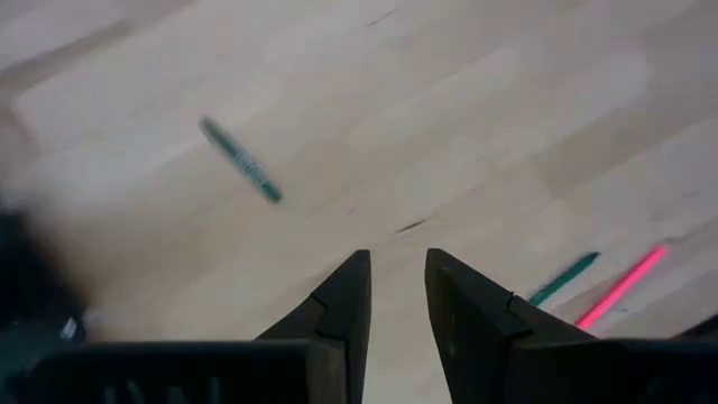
Along the gripper's pointing direction, would the pink pencil lie beyond a 260 millimeters advance?
A) Yes
B) No
=> B) No
how far is the pink pencil off the gripper centerline, left or right?
A) 255 millimeters to the right
B) 255 millimeters to the left
=> A) 255 millimeters to the right
which way in the cam pic up or down so the jaws face the pink pencil
A) up
B) down
=> B) down
